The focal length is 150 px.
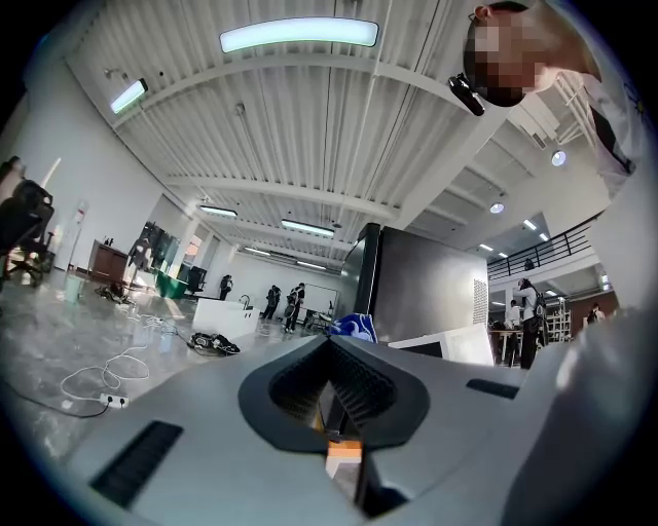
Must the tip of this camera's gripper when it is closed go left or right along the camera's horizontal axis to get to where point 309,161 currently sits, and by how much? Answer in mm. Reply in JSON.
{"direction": "left", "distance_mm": 269}

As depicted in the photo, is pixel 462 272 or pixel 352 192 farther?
pixel 352 192

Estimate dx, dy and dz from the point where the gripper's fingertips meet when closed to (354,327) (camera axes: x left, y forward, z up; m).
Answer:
(-0.037, 0.139, -0.059)

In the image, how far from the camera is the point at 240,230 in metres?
4.814

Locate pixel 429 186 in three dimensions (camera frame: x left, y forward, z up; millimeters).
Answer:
(-1353, 1736, 989)

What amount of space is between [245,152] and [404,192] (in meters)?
2.672

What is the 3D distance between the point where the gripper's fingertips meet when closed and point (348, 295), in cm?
27.9

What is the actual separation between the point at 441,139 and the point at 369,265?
208.5 cm

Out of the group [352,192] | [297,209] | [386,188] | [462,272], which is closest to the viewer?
[462,272]

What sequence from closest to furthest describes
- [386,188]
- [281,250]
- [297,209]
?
[386,188]
[297,209]
[281,250]

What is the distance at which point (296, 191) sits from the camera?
2653 millimetres

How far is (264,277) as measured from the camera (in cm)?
501.0

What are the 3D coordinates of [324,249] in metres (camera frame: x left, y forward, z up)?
(0.094, 4.956, 0.373)

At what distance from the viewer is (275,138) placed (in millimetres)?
1777

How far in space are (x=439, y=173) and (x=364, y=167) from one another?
3.325 ft

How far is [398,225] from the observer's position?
8.956ft

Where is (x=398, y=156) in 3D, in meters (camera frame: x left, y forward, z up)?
(-0.924, 1.699, 1.357)

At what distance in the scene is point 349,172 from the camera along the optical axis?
215.4cm

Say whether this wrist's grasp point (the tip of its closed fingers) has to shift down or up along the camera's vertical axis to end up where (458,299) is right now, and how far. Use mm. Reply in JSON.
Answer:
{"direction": "down", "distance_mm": 44}

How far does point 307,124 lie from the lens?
154.1cm

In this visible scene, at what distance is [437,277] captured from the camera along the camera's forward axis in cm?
32.9

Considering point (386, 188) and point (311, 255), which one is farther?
point (311, 255)

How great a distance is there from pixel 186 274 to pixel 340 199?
5.534 meters

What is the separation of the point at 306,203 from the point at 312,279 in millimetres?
2620

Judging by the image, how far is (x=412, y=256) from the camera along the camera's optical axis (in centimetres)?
34.0

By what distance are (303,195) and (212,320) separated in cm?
280.9
